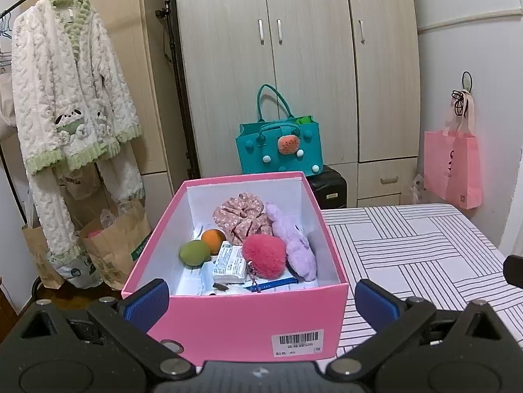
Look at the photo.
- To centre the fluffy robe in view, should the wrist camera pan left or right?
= left
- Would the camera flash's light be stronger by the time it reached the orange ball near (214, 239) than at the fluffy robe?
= yes
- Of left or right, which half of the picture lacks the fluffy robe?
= right
